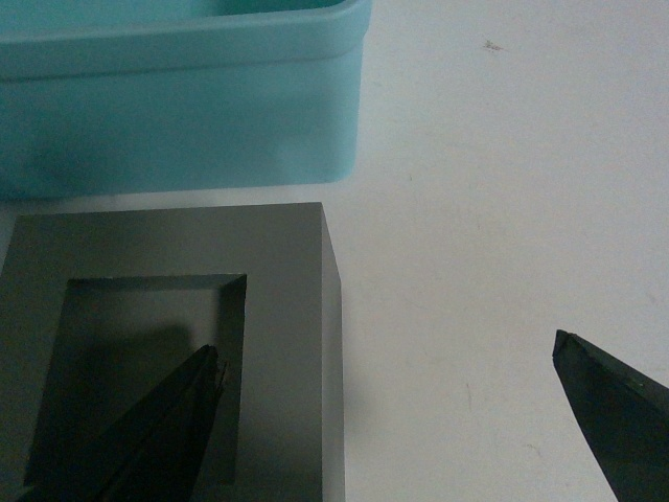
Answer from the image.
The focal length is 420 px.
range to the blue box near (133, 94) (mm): 135
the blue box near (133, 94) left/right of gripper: left
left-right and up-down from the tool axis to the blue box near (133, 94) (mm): 74 left, 48 up
